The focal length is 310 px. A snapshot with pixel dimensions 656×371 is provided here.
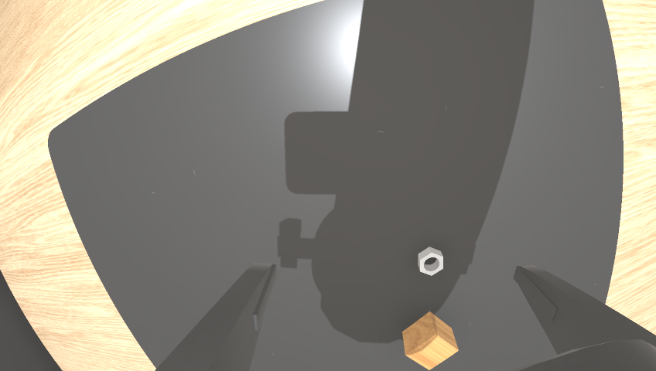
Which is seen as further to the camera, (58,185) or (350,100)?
(58,185)

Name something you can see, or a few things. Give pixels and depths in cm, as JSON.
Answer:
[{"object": "block", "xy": [429, 341], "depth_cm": 19.3}, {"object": "nut", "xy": [435, 265], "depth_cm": 20.3}]

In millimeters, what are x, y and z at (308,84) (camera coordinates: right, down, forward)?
(-12, -60, 181)

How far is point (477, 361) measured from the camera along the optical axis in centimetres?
23.2

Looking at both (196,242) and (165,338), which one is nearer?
(196,242)

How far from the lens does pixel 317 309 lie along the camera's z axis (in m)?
0.227

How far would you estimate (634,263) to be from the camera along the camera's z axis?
0.192 metres

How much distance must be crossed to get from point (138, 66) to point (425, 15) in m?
0.197

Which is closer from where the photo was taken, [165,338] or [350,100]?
[350,100]

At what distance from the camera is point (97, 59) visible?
0.189 meters

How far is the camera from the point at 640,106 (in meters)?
0.155

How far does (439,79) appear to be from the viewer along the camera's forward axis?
0.172 metres

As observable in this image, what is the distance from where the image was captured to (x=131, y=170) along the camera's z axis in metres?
0.210

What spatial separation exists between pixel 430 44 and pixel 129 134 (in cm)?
21.7

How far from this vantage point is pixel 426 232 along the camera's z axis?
200 mm

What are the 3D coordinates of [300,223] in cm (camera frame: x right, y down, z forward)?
(-1.8, 2.5, 20.7)

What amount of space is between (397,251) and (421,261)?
0.018 metres
